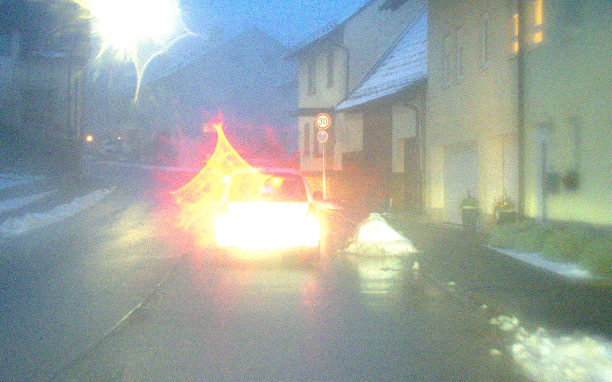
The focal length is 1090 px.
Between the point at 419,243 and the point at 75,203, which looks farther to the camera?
the point at 75,203

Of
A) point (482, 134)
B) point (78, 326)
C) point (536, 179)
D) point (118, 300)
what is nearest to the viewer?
point (78, 326)

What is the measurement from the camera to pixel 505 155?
23.9m

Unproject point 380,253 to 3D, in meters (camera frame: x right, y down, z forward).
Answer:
(1.24, 1.07, 17.70)

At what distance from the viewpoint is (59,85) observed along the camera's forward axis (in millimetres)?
48258

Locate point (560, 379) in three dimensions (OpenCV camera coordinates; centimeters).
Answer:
(177, 132, 753)

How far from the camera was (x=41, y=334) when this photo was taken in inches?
376

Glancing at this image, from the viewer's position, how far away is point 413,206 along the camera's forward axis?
3333 centimetres

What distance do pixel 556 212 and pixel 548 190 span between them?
2.63 feet

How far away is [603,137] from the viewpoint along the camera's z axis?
1747 centimetres

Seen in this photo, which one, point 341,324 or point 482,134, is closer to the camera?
point 341,324

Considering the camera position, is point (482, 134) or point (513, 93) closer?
point (513, 93)

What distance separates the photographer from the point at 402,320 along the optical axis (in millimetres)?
10536

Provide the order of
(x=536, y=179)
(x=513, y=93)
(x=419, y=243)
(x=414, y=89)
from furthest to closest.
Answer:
1. (x=414, y=89)
2. (x=513, y=93)
3. (x=536, y=179)
4. (x=419, y=243)

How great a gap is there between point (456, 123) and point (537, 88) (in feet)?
21.8

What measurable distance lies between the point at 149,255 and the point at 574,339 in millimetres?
10177

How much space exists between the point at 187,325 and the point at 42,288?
351 cm

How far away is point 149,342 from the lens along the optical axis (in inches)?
364

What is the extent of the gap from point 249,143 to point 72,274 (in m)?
58.6

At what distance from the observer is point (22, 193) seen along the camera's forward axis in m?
31.0

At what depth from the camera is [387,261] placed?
17857mm

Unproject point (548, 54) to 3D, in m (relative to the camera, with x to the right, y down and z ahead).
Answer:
(4.52, -2.44, 20.22)

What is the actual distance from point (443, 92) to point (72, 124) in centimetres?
2456
